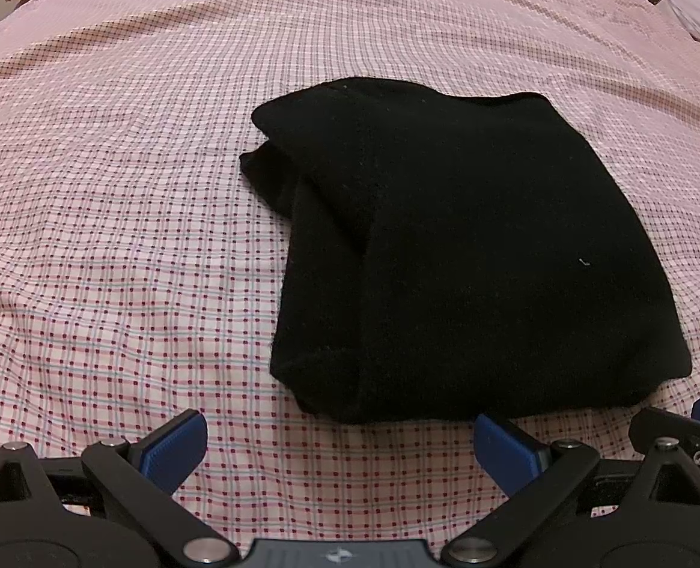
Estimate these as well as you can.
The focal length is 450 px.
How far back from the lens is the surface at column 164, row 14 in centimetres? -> 45.1 centimeters
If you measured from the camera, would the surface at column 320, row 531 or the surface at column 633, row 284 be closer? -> The surface at column 320, row 531
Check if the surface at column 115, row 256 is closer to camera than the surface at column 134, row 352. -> Nope
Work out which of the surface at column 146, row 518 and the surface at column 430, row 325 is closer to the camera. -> The surface at column 146, row 518
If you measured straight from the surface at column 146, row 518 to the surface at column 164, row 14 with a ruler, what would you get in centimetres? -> 57.4 centimeters
